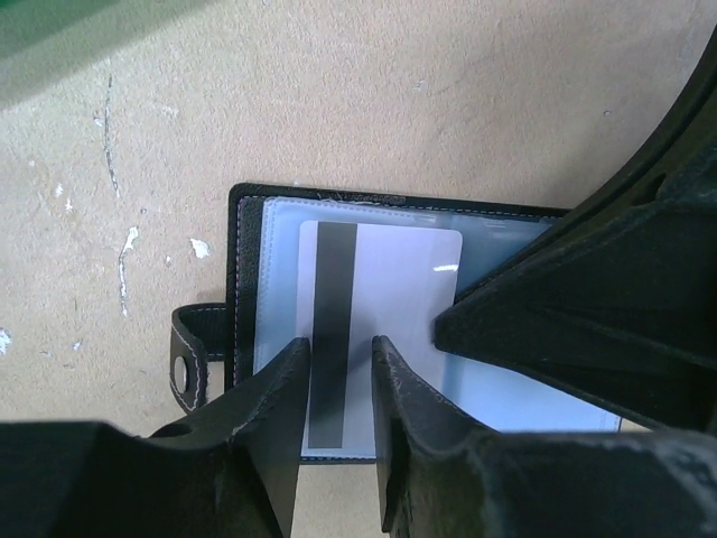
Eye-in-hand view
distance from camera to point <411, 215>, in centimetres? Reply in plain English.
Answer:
Looking through the camera, point <411, 215> is about 15.1 centimetres away.
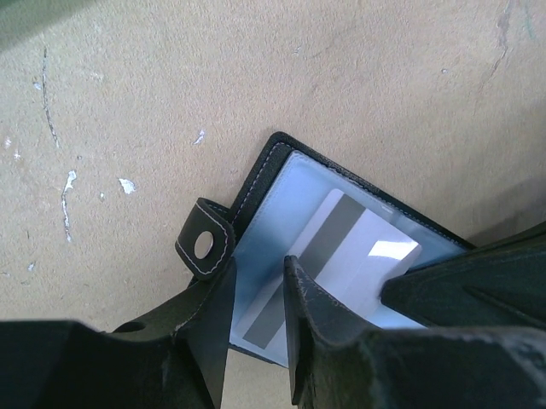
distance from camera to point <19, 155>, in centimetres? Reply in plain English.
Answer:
Looking through the camera, point <19, 155> is about 12.8 centimetres away.
